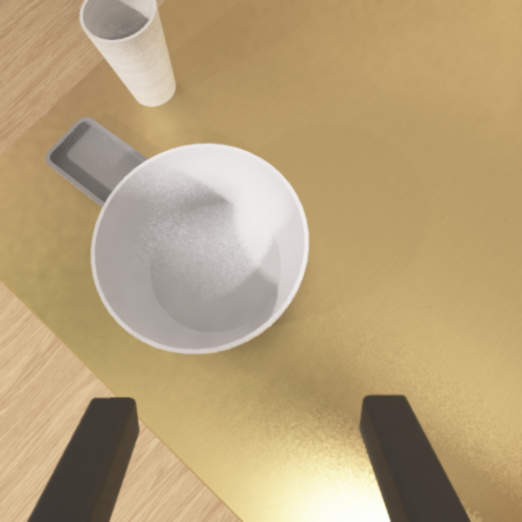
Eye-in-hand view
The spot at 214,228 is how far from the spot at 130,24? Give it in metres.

0.22 metres.

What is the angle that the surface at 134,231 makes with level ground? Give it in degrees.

72 degrees.

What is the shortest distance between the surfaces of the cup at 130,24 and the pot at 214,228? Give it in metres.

0.10 metres.

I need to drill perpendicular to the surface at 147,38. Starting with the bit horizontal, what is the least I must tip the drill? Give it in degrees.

6 degrees.

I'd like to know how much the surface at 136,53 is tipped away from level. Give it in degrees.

84 degrees.

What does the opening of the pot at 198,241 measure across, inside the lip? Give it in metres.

0.17 metres.

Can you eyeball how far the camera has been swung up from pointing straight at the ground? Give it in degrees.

16 degrees.

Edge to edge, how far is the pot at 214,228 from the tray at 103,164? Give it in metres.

0.04 metres.

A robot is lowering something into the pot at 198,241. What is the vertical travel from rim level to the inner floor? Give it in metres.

0.08 metres.

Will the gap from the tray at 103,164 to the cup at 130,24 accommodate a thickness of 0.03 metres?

Yep.

